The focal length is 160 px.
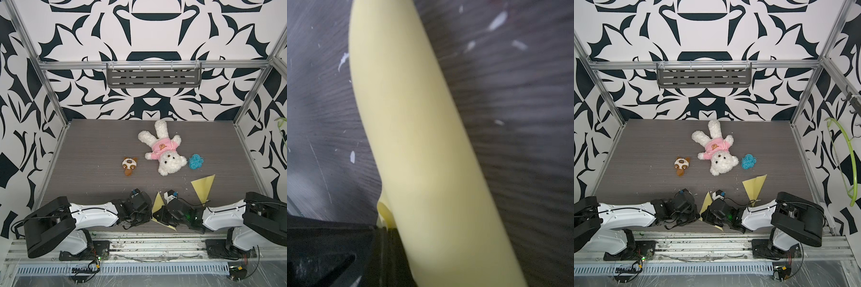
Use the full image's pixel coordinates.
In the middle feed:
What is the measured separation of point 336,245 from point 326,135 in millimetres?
84

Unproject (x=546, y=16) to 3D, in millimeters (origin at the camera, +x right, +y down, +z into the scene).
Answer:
(27, -29, 47)

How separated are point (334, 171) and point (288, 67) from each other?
13.2 cm

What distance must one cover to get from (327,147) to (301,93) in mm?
68

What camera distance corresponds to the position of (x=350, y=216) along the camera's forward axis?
12.3 cm

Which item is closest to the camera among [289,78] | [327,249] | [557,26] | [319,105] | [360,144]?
[557,26]

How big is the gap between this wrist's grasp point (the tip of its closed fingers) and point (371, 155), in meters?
0.046

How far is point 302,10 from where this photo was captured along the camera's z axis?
112mm

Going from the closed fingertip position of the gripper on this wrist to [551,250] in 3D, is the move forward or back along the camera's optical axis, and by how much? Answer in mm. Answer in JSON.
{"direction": "back", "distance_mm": 37}

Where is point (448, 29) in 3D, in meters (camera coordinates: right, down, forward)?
(0.005, -0.036, 0.058)

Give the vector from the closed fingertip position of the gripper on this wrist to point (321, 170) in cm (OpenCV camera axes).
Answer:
(-8.6, -2.5, 4.9)

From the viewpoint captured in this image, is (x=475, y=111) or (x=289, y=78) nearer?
(x=475, y=111)

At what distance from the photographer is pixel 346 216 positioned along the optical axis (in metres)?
0.127

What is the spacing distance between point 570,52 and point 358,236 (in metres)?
0.107

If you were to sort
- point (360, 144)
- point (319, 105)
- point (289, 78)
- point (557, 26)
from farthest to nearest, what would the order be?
point (289, 78) → point (319, 105) → point (360, 144) → point (557, 26)

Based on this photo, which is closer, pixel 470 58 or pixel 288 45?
pixel 470 58

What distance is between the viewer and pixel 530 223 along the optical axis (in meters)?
0.057

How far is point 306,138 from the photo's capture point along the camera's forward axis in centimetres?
15.3

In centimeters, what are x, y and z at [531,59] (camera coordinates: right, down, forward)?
(2.5, -2.1, 5.0)

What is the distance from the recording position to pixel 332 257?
0.256 feet

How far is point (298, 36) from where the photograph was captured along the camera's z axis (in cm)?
12.4

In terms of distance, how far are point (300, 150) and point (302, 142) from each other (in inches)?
0.75

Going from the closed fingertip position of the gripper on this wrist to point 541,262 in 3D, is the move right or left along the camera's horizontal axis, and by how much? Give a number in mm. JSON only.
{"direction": "right", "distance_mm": 54}

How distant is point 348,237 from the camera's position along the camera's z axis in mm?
81

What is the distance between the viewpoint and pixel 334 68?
0.327 ft
